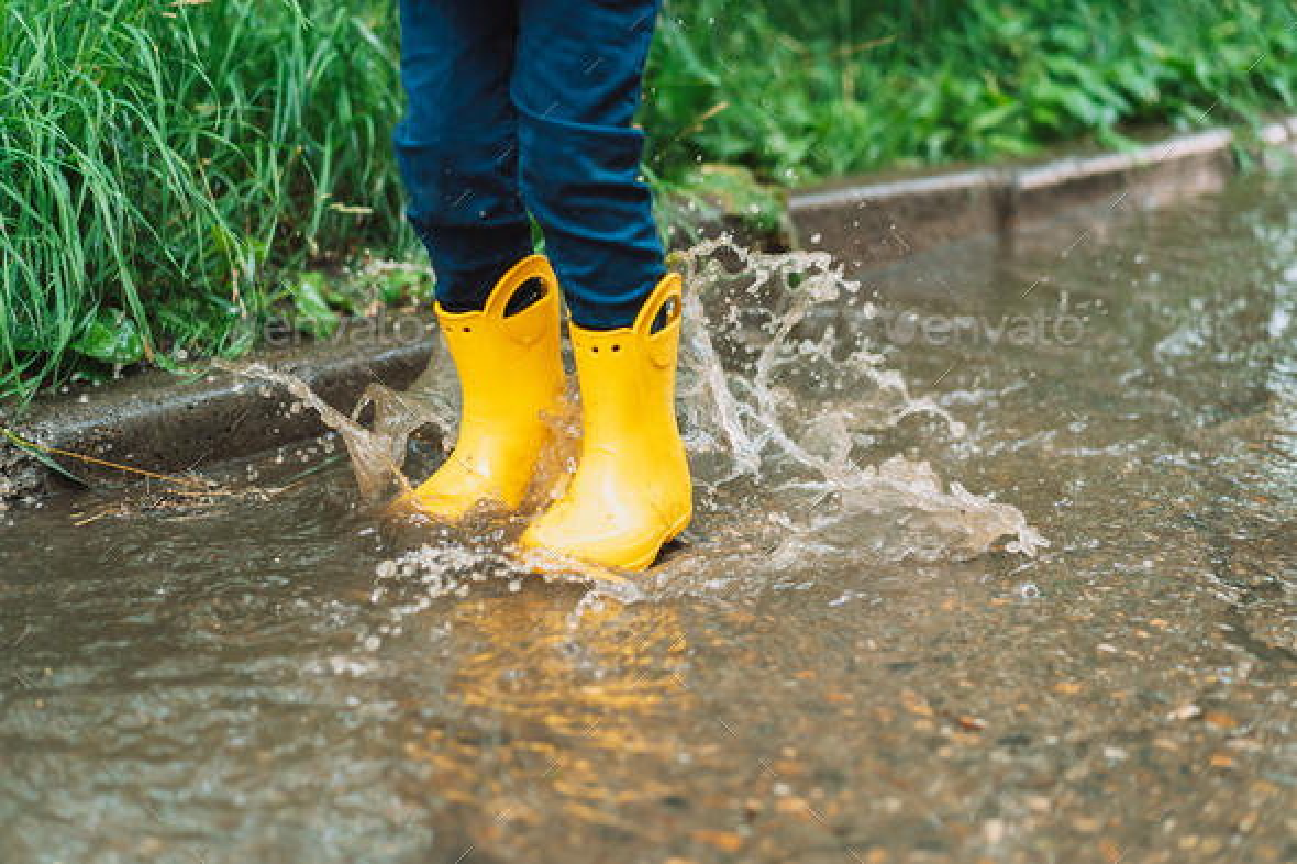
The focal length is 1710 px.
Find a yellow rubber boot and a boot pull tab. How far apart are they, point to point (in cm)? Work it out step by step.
Yellow rubber boot: pixel (625, 445), depth ~ 120.2 cm
Boot pull tab: pixel (669, 326), depth ~ 121.3 cm
Offset across the image ~ 9.0 cm
Depth offset = 121.3 - 120.2 = 1.1 cm
Total distance = sqrt(offset across the image**2 + depth offset**2) = sqrt(9.0**2 + 1.1**2) = 9.1 cm
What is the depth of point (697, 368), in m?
1.423
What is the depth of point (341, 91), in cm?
166.5
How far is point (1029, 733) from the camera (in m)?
0.992
